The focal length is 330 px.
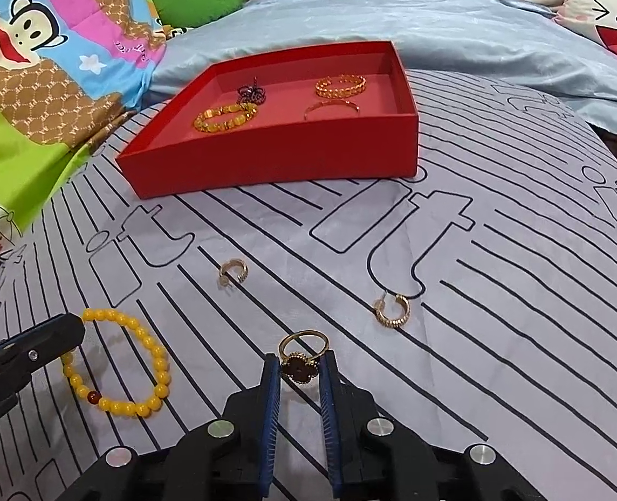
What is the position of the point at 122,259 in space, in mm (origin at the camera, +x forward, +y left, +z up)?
(230, 144, -5)

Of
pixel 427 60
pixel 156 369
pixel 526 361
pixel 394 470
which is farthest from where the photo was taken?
pixel 427 60

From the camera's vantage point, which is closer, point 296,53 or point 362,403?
point 362,403

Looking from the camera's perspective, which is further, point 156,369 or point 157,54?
point 157,54

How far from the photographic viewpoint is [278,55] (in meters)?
0.382

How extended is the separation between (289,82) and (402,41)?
20.0cm

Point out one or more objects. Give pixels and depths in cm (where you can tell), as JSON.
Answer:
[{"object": "light blue sheet", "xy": [460, 33], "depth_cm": 44.0}, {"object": "thin gold bangle", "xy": [330, 108]}, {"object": "cartoon monkey blanket", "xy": [2, 81]}, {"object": "yellow bead bracelet", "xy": [120, 364]}, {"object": "red tray", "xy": [276, 157], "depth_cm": 23.2}]

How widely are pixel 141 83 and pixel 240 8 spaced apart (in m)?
0.729

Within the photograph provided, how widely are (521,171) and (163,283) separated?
0.914ft

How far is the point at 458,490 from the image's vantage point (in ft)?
0.185

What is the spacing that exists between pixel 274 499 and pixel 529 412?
121 millimetres

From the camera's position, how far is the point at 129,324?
0.605 feet

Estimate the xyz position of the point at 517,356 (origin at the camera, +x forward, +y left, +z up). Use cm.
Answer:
(13.4, -10.2, -4.9)

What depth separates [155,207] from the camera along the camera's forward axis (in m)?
0.267

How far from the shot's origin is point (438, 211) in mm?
205

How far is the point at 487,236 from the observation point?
0.185 metres

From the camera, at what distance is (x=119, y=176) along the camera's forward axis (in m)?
0.326

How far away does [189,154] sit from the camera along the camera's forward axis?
0.775 ft
